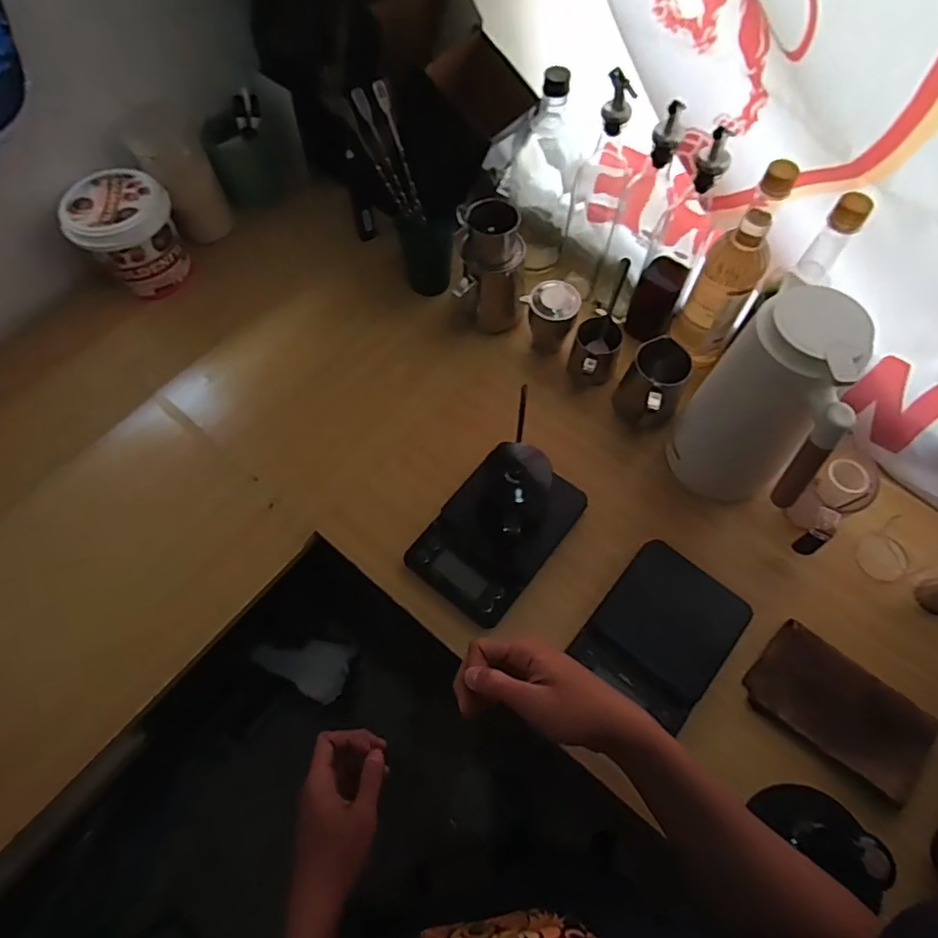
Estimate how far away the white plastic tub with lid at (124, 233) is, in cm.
80.5
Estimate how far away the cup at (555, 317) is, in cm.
77.0
